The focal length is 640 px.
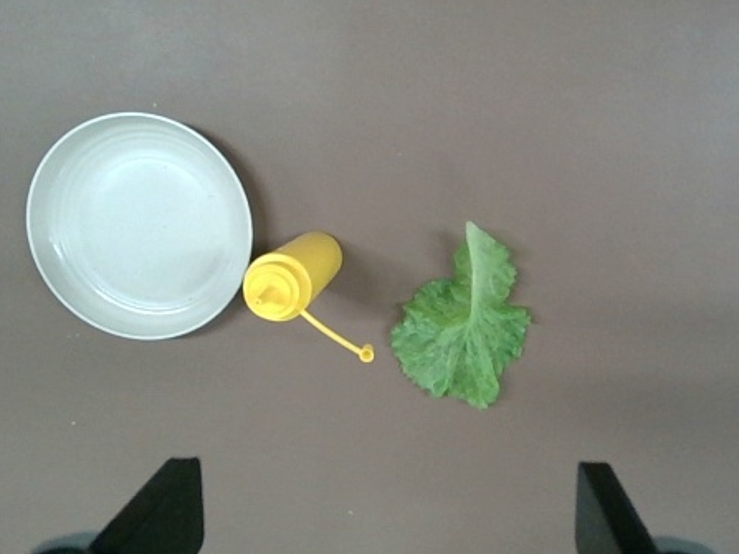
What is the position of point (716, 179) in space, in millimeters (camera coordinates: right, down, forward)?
(301, -84, 523)

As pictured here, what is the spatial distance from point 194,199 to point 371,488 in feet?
1.036

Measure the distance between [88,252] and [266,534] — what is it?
317 millimetres

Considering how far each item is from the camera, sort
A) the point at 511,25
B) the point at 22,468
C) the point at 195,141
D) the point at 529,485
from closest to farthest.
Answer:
the point at 511,25 → the point at 195,141 → the point at 529,485 → the point at 22,468

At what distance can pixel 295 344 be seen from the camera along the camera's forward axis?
605mm

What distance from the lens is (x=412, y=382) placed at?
598mm

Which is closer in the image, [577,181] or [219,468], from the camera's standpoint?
[577,181]

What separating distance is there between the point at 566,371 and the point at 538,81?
0.260 metres

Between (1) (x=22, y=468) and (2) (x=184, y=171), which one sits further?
(1) (x=22, y=468)

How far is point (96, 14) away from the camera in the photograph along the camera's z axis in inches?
22.30

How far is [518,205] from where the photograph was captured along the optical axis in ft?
1.810

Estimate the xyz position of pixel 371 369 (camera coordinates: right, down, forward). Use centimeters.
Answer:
(0.3, 8.5, 60.0)

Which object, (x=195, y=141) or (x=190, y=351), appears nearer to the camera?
(x=195, y=141)

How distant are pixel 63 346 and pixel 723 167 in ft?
2.043

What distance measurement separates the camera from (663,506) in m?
0.589

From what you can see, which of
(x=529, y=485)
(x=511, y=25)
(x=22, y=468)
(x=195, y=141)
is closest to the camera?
(x=511, y=25)

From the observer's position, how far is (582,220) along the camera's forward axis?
1.792 ft

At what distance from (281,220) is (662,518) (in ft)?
1.486

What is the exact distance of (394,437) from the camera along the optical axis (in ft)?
2.003

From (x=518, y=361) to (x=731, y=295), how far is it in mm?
200

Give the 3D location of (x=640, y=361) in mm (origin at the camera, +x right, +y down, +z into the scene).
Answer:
(247, 77, 564)

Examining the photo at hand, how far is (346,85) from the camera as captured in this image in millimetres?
550

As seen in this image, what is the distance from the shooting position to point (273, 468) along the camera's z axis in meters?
0.633
